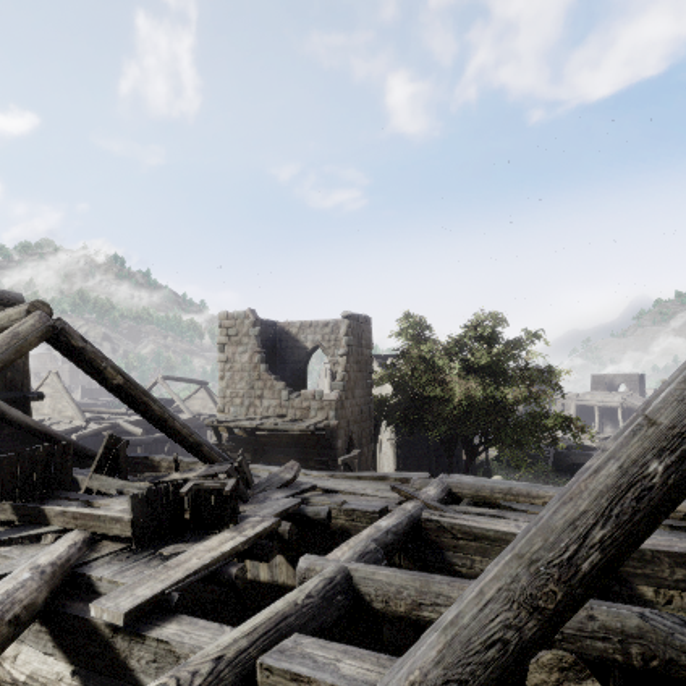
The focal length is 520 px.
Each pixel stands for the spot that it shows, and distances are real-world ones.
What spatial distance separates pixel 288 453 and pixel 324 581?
17673mm

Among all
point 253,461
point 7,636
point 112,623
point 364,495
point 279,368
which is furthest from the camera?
point 279,368

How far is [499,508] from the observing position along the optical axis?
8803 millimetres

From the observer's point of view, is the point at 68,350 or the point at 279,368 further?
the point at 279,368

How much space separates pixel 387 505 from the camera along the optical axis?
7674mm

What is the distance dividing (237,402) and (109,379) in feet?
52.4

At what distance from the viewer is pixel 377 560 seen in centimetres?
556

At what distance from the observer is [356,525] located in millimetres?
7466

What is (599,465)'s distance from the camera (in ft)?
10.4

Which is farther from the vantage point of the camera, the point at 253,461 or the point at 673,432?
the point at 253,461

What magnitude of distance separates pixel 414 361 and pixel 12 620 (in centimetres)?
2610

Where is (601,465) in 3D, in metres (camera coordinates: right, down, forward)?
(1.45, 0.71, 3.17)

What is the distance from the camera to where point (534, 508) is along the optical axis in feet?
26.6

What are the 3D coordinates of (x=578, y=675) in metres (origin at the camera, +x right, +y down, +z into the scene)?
(1.72, 2.49, 4.11)

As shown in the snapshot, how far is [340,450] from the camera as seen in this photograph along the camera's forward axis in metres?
23.0

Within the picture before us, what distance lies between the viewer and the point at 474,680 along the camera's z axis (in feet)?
9.19

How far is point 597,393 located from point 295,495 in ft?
210

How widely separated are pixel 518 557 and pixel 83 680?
357 cm

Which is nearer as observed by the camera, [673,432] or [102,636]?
[673,432]

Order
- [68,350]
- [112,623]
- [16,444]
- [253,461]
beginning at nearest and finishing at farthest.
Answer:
[112,623]
[68,350]
[16,444]
[253,461]

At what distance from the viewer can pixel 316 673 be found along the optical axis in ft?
10.9

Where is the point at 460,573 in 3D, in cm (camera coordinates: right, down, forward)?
(144, 295, 682)

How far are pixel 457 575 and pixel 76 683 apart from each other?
4589 mm
